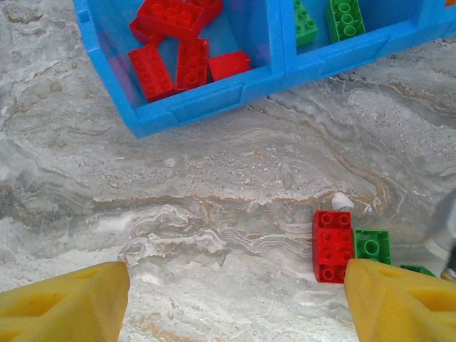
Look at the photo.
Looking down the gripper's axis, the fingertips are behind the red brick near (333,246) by 12.9 centimetres.
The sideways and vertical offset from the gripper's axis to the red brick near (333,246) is 8.8 centimetres right and 9.6 centimetres down.
